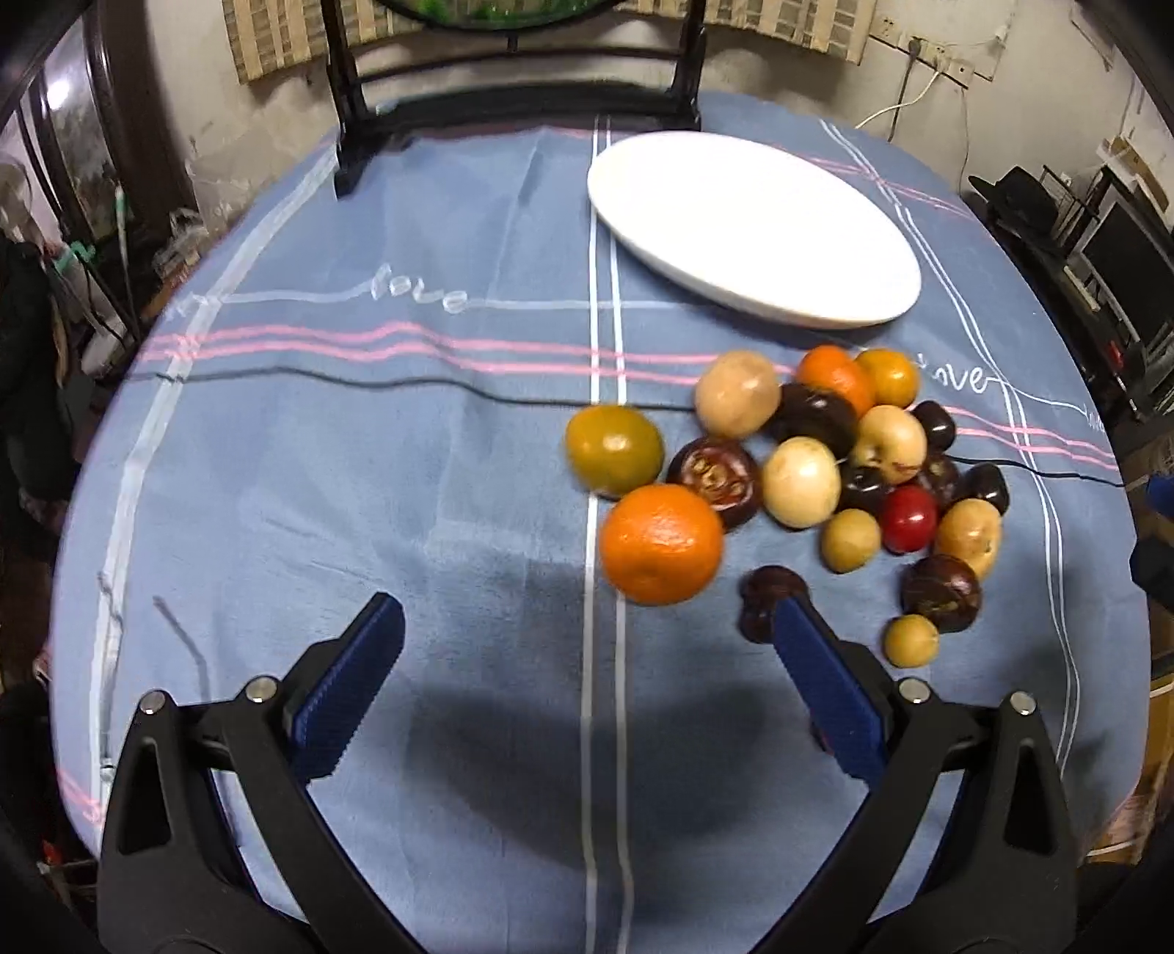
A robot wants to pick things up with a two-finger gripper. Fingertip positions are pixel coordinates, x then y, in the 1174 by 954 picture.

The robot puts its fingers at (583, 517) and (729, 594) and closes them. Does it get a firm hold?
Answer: Yes

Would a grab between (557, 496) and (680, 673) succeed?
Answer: No

